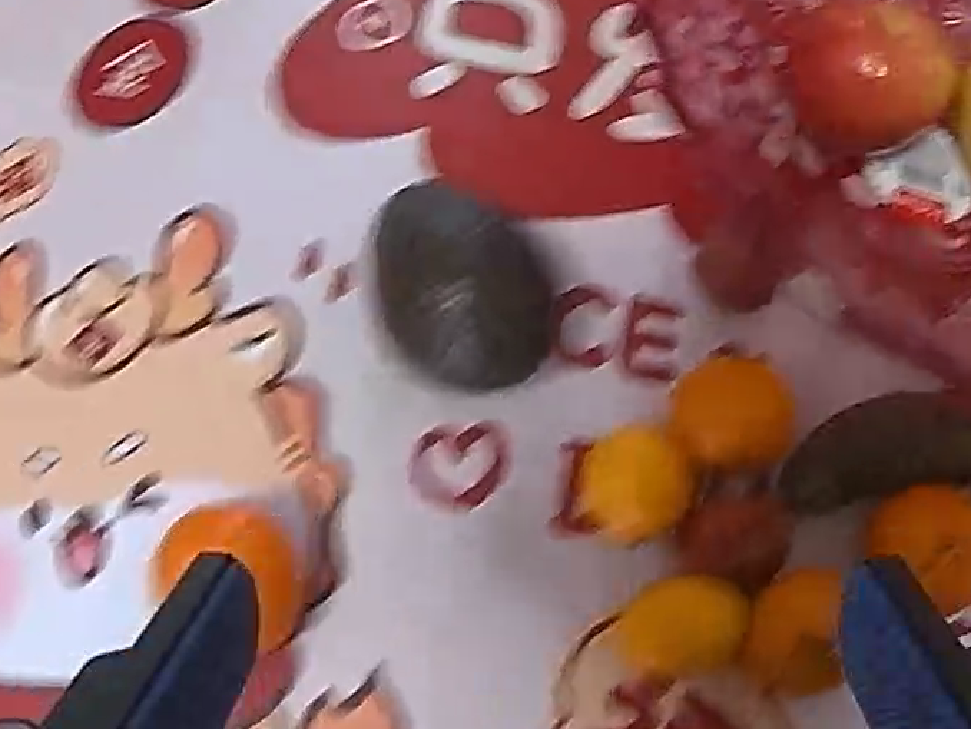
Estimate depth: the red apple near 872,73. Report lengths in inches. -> Close to 11.7 in.
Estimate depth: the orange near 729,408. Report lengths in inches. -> Close to 10.2 in.
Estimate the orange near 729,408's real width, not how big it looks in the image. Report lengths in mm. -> roughly 38 mm
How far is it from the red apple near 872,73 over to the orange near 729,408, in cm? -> Roughly 14.1 cm in a straight line.
